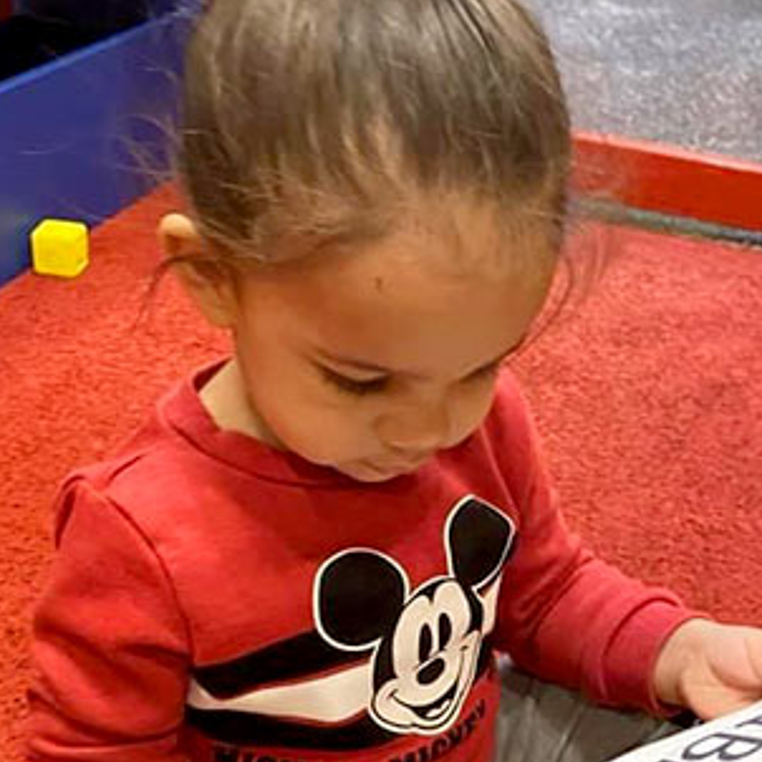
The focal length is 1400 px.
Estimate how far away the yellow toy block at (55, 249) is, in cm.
146.1
